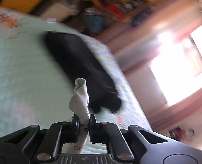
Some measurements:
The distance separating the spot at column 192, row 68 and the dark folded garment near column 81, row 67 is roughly 2.7 m.
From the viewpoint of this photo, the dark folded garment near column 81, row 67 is 0.5 m away.
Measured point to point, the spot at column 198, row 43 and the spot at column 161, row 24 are 1.0 m apart.
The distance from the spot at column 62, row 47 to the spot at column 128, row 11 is 1.8 m.
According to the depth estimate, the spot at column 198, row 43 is 2.2 m from the camera.
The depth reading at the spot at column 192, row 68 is 2.3 m.
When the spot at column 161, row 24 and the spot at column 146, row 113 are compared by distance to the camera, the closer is the spot at column 161, row 24.
